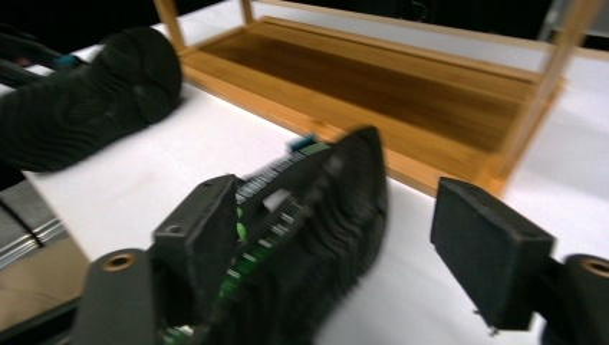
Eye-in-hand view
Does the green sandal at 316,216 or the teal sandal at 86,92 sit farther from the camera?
The teal sandal, by depth.
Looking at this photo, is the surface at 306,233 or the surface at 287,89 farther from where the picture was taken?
The surface at 287,89, I'd say.
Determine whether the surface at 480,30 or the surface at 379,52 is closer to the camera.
The closer one is the surface at 379,52.
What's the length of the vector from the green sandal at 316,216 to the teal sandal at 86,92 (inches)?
That's roughly 10.7 in.
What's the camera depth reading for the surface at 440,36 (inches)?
I'd estimate 17.8 in.
